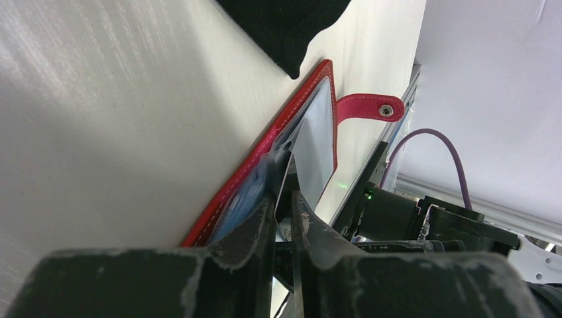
measured depth of the spot at (120, 212): 3 inches.
distance camera to the spot at (529, 211): 23 inches.
lens-to-spot at (163, 86) distance: 3 inches.
lens-to-spot at (437, 193) distance: 26 inches.
the spot at (439, 94) depth from viewpoint: 21 inches.
the spot at (260, 205) depth estimate: 5 inches.
the spot at (354, 214) camera range: 13 inches.
